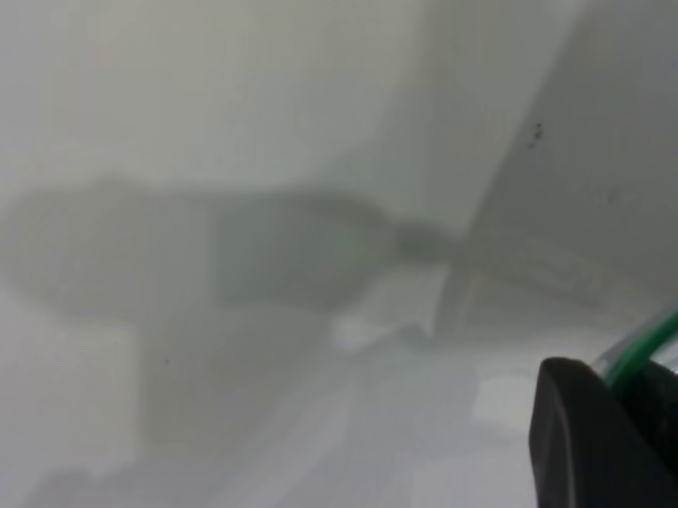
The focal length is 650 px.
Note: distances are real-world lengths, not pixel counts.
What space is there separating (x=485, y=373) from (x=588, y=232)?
51 millimetres

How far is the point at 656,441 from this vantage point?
0.099 meters

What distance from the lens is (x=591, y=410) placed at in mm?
104

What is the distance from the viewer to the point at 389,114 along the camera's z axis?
0.571 ft

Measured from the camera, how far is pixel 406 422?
0.177 m

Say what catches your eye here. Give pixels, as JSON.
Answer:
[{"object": "green strip", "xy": [646, 356]}]

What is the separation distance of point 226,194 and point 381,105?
0.047 metres

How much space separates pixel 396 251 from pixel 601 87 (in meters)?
0.077

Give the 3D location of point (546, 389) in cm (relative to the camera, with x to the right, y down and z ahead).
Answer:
(4.0, 2.6, 12.5)

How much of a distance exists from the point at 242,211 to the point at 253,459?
0.064 metres

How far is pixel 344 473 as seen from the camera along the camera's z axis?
17.3 centimetres

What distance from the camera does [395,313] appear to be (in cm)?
17.6

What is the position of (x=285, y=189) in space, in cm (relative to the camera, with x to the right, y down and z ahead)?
(-1.4, -1.7, 16.8)

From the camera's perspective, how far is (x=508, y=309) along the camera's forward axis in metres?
0.184

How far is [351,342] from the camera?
6.83 inches
